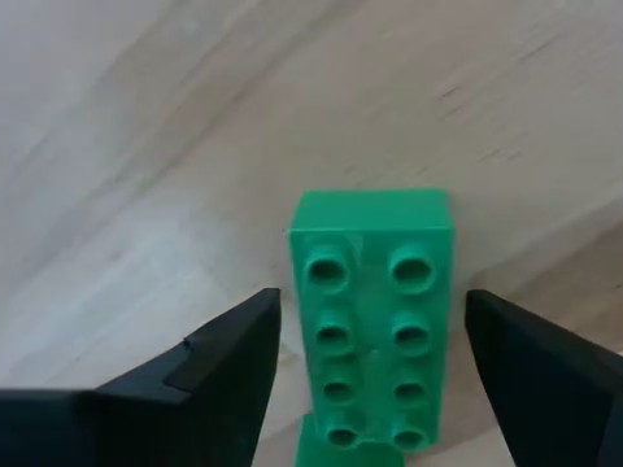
gripper cam: up or down to line up with the green block at x=371, y=238?
Direction: up.
Lateral shift needed to align the end effector with the green block at x=371, y=238?
I'd say 0.2 in to the left.
